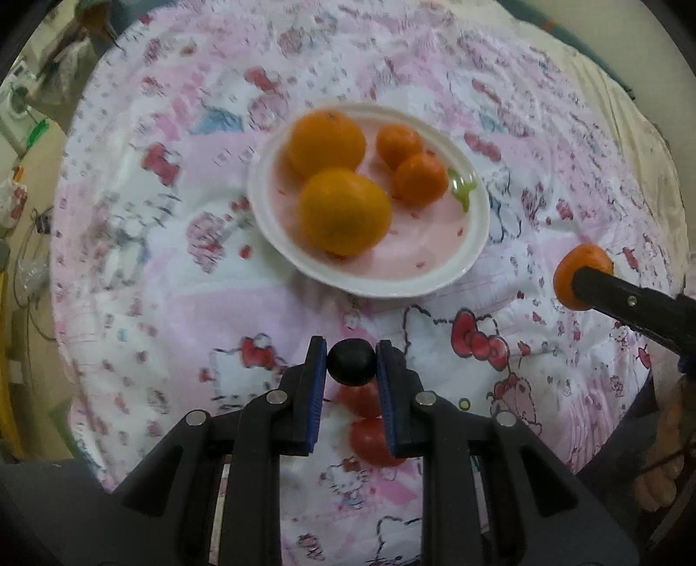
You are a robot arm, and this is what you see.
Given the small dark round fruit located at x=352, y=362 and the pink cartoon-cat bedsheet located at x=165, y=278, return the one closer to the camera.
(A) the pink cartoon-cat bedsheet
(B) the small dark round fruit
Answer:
(B)
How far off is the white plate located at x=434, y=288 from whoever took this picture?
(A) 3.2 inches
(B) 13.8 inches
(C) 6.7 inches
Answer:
(C)
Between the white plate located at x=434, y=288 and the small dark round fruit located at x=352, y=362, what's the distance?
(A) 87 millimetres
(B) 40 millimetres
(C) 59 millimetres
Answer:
(A)
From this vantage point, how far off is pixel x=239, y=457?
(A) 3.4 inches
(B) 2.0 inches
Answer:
(B)
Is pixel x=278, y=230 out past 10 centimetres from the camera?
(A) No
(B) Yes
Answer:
(B)
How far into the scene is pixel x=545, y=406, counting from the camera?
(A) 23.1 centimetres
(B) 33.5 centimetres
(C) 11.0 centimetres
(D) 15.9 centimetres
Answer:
(D)
